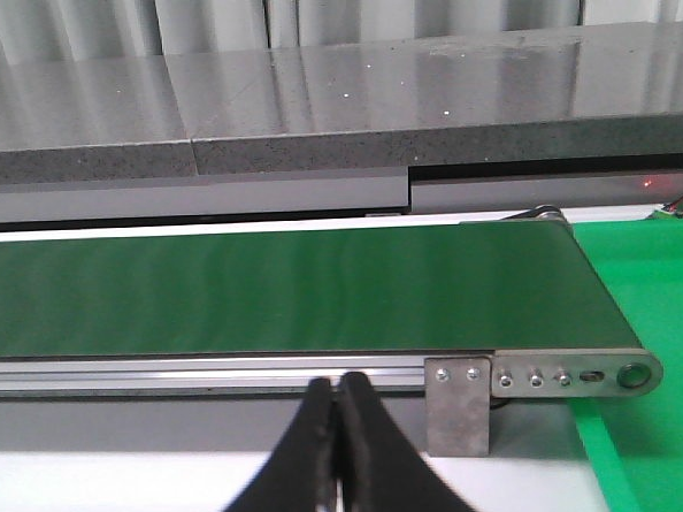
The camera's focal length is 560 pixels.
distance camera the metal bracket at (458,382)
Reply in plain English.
The camera sees the metal bracket at (458,382) at a depth of 11.8 inches.
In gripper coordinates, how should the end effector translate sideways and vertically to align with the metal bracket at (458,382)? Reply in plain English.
The sideways and vertical offset from the gripper's axis to the metal bracket at (458,382) is 2.4 inches right and 3.7 inches down.
